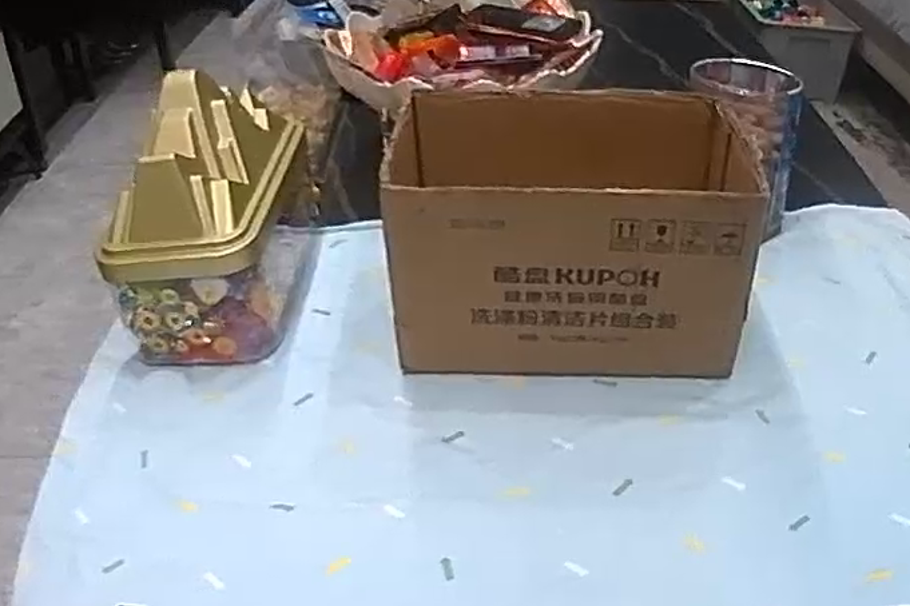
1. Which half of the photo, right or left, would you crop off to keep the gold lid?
right
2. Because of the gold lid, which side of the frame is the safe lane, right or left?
right
